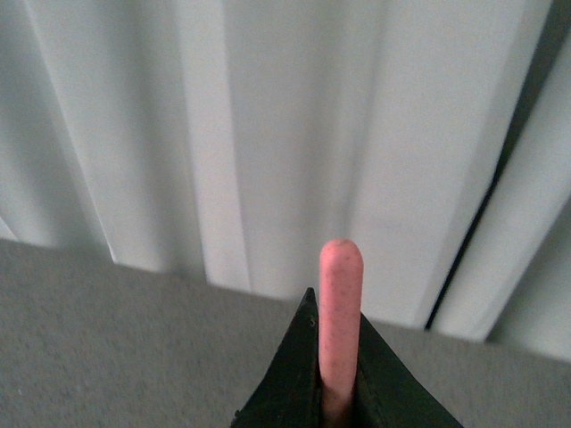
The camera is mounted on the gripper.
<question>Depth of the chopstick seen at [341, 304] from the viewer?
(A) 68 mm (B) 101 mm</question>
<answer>(A) 68 mm</answer>
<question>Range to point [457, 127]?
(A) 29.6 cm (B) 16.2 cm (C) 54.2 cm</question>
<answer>(A) 29.6 cm</answer>
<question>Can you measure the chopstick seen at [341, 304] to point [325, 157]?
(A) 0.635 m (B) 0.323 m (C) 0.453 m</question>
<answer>(B) 0.323 m</answer>
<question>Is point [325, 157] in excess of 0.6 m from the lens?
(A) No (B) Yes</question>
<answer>(A) No</answer>
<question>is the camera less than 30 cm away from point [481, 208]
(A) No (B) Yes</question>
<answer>(A) No</answer>
